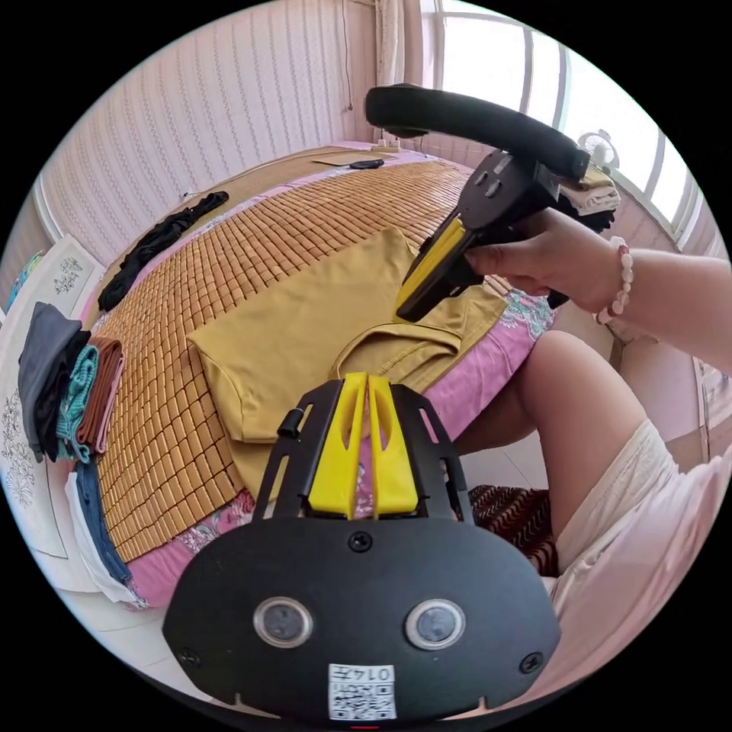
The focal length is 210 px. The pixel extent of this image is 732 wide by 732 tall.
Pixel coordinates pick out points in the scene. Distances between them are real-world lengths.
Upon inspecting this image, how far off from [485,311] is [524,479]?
0.87m

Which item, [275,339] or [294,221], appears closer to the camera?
[275,339]

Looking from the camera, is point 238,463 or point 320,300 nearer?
point 238,463

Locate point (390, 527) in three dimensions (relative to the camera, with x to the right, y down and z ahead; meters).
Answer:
(0.006, 0.041, 0.049)

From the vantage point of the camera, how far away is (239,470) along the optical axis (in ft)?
0.83

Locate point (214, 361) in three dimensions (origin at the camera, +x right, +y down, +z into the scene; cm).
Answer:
(-27.5, -2.1, 32.8)

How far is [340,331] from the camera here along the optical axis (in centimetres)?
36.5

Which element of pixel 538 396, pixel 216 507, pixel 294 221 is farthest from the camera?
pixel 294 221

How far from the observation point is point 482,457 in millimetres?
814

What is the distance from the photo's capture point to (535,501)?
0.35 meters

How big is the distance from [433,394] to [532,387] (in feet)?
0.83

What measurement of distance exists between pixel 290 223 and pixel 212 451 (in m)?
0.67

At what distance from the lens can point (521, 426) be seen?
0.46 meters

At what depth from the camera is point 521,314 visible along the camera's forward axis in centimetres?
38.4

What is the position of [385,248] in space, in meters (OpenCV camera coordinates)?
(0.041, -0.293, 0.455)

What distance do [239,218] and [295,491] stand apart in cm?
100.4

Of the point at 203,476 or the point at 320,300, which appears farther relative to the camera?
the point at 320,300

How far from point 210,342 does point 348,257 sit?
34.9 cm

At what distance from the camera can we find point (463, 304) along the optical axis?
1.252 feet

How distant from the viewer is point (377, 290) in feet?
1.32

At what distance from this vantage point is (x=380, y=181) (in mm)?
708

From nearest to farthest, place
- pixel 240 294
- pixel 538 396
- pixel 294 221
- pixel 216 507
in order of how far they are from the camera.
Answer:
pixel 216 507 < pixel 538 396 < pixel 240 294 < pixel 294 221

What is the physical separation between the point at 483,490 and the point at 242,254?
108.2 centimetres
